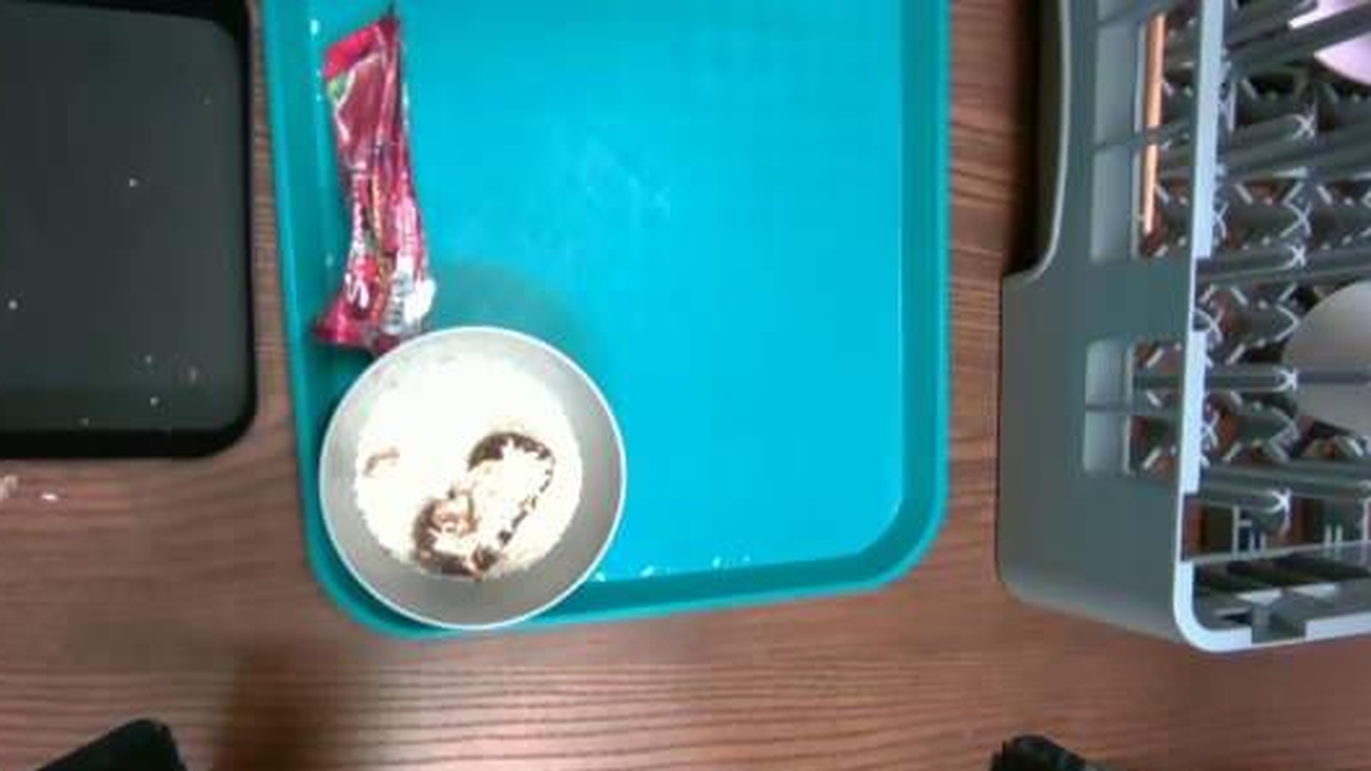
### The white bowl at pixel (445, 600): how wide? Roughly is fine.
~12 cm

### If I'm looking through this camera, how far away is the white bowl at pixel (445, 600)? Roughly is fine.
~35 cm

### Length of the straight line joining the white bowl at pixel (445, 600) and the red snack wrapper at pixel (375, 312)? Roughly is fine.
~12 cm

